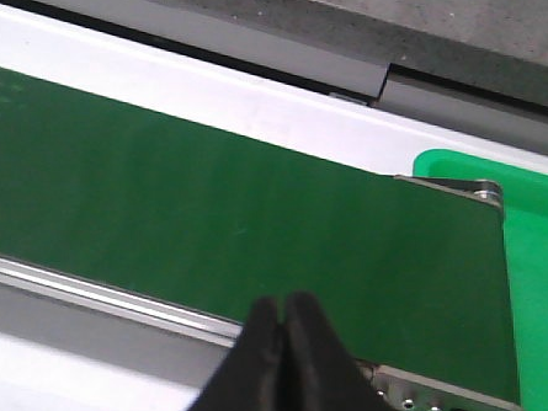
Input: In terms of distance from the camera, by what margin does the surface at (464,70) exceed the surface at (205,128)?
a. 125 mm
b. 191 mm
Output: a. 125 mm
Input: Which object lies further away from the lens, the surface at (384,300) or the surface at (350,94)?
a. the surface at (384,300)
b. the surface at (350,94)
Output: b. the surface at (350,94)
Input: From the camera's viewpoint, is the surface at (165,89) closer in than the surface at (287,262)?
a. Yes
b. No
Output: b. No
Input: Depth of the surface at (240,21) from the viewer?
a. 294 mm
b. 558 mm
Output: b. 558 mm
